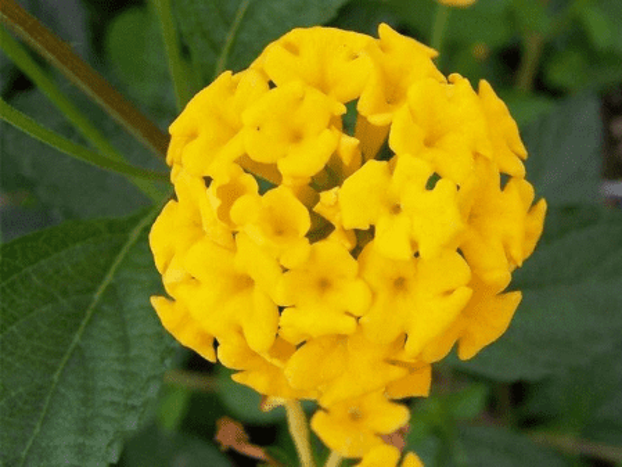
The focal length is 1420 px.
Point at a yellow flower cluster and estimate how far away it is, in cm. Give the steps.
Pixel: (345, 225)
Opposite edges: (316, 433), (383, 25)
Apparent size = sqrt((383 - 316)^2 + (433 - 25)^2) = 413 px
True size: about 3.9 cm
Distance from the camera = focal length * true size / apparent size = 1420 * 3.9 / 413 = 13.4 cm
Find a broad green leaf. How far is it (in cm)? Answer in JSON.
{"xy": [593, 290], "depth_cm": 17.9}
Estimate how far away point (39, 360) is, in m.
0.148
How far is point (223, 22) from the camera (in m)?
0.162
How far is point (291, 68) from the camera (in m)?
0.137
